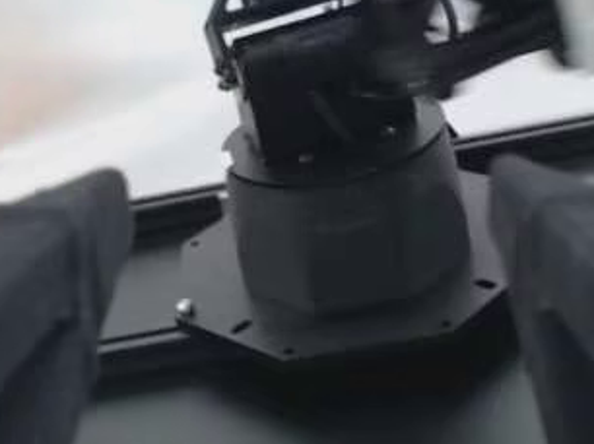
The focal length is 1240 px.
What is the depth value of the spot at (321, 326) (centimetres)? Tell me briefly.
Around 63.0 cm.

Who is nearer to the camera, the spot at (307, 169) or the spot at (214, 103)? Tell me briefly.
The spot at (307, 169), by the look of it.

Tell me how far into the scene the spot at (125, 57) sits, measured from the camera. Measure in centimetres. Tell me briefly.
Its depth is about 82.3 cm.

